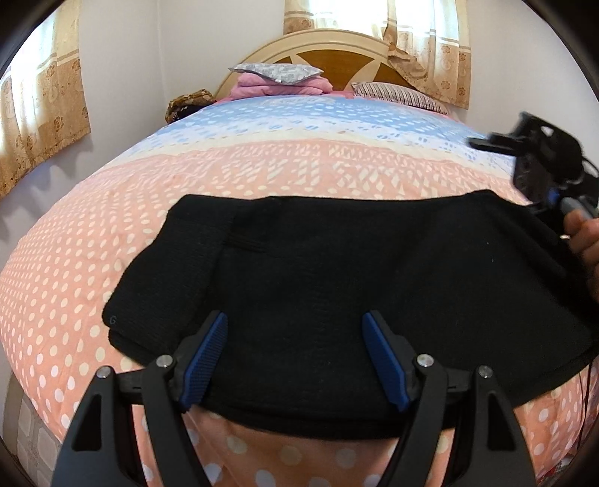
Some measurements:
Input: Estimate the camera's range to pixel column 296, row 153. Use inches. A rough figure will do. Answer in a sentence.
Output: The range from the camera to pixel column 296, row 153 is 12 in.
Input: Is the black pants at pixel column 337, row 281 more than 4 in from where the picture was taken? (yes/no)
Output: Yes.
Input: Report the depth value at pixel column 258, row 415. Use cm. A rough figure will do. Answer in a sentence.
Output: Pixel column 258, row 415 lies at roughly 8 cm from the camera.
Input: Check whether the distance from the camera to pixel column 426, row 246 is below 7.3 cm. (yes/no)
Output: No.
